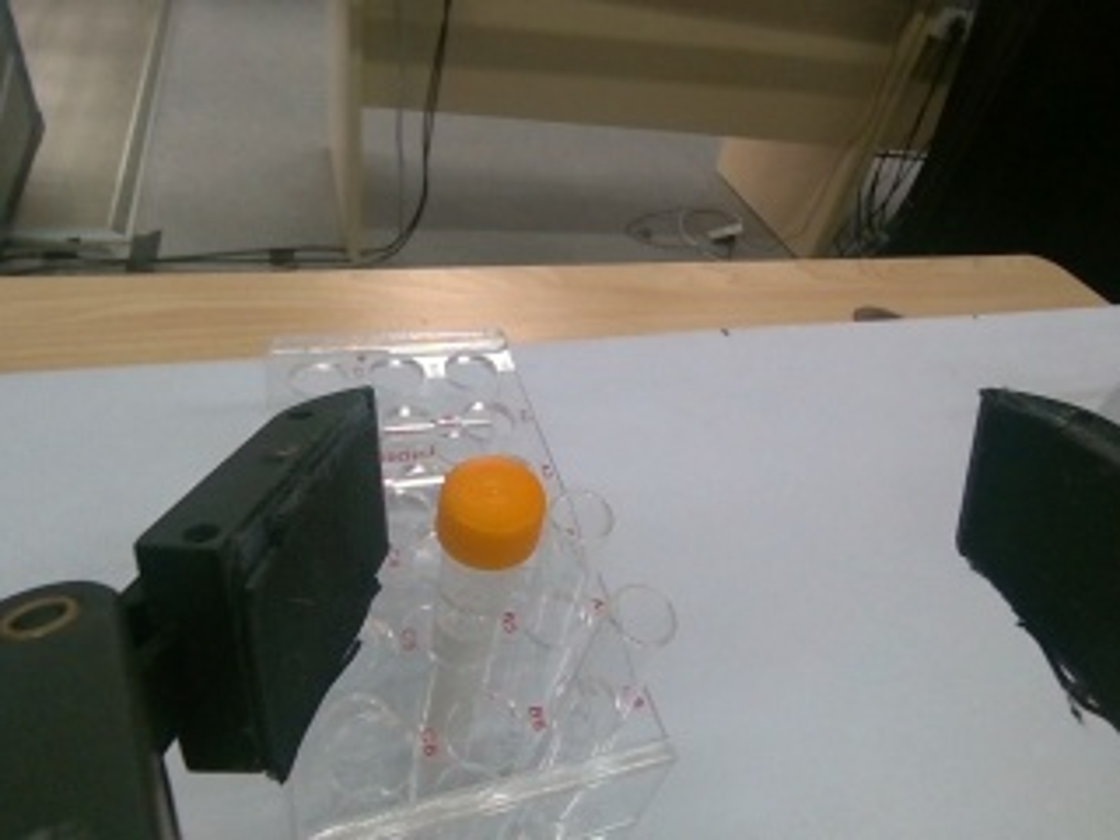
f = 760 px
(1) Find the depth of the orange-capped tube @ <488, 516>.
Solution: 14.3cm
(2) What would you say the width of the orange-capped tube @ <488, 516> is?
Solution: 2.0cm
